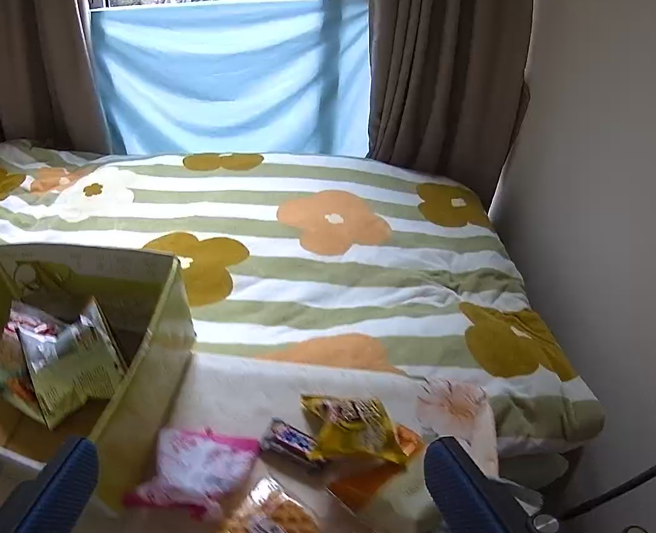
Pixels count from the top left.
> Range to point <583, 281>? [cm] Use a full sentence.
Along the camera's viewing axis, point <583, 281> is 85.0 cm out.
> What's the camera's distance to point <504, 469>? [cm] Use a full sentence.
The distance from the camera to point <504, 469> is 57.6 cm.
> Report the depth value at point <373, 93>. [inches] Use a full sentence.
The distance between the lens and point <373, 93> is 50.1 in.
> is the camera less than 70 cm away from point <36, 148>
No
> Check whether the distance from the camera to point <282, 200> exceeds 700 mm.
Yes
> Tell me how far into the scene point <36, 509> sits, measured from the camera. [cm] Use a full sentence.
Point <36, 509> lies at roughly 5.4 cm from the camera.
